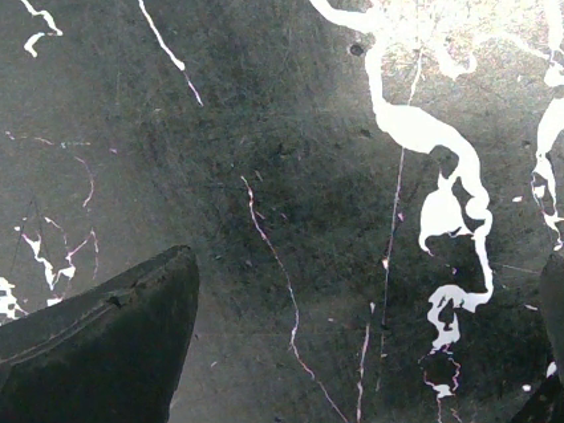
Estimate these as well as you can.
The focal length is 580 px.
What's the camera's distance to the surface at (426, 158) in cm? Reply in plain English.
The distance between the lens and the surface at (426, 158) is 16.0cm.
Any idea how far the surface at (250, 284) is from the surface at (426, 158) in cm? Reply in plain English.
The estimated distance from the surface at (426, 158) to the surface at (250, 284) is 6.4cm.
Give me the range from the camera to the surface at (250, 284). In cm, please. Reply in plain English.
The depth at the surface at (250, 284) is 17.5cm.
Is the surface at (174, 181) more remote from the camera than the surface at (51, 371)? Answer yes or no.
yes
If you measured straight from the surface at (51, 371) to the surface at (157, 80) with a ruler, what would you get in cm? Reply in plain English.
As the crow flies, the surface at (51, 371) to the surface at (157, 80) is 9.2cm.
